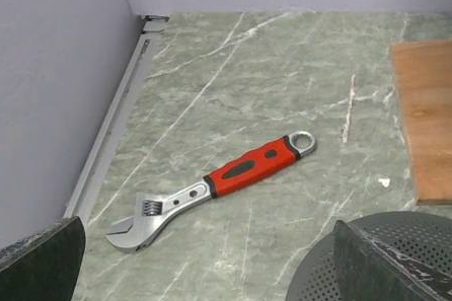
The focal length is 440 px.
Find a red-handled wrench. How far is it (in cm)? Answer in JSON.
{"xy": [131, 233], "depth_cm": 47.4}
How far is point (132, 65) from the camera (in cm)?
66.0
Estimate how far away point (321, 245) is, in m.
0.372
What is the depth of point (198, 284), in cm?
44.3
